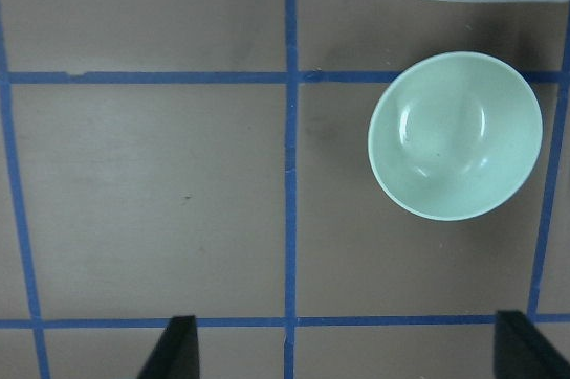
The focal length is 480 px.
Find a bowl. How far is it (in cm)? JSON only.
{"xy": [455, 133], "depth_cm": 42.8}
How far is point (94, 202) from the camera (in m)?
0.44
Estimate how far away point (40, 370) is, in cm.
48.3
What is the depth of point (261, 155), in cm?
43.2
